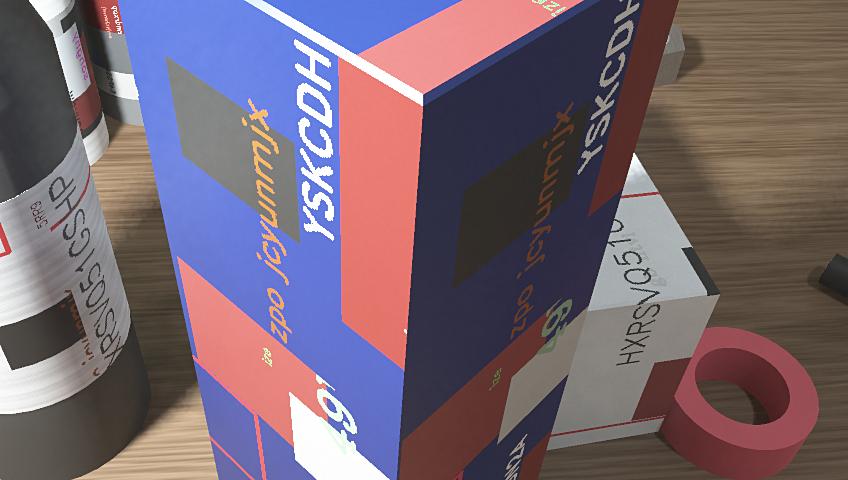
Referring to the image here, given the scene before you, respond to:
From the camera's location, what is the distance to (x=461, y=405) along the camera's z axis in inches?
6.30

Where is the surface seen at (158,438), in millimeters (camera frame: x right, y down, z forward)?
(-89, 66, 288)

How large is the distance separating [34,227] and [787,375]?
0.24m

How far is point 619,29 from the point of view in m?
0.13

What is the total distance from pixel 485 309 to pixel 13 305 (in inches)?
5.37

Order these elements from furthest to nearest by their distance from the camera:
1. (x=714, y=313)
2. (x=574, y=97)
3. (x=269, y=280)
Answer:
(x=714, y=313) → (x=269, y=280) → (x=574, y=97)

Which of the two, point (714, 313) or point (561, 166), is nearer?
point (561, 166)

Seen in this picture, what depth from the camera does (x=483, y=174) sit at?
0.12 meters

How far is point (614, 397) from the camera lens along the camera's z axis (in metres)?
0.28

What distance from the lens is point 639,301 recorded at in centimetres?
24.4

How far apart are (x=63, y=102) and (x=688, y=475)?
224 millimetres

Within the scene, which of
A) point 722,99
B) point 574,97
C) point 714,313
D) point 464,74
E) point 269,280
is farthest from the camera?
point 722,99

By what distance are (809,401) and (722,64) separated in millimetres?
239

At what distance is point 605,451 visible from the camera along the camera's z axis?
294 millimetres

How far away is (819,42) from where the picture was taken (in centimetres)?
49.6

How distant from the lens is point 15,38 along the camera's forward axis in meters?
0.19

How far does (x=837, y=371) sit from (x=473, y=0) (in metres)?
0.27

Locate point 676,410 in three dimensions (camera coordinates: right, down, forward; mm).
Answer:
(85, 57, 289)

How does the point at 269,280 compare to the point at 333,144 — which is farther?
the point at 269,280

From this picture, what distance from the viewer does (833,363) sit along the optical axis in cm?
32.8

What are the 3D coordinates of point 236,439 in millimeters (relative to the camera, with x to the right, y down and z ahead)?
(-45, 48, 209)

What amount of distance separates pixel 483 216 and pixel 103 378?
176 millimetres

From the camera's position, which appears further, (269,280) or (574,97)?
(269,280)
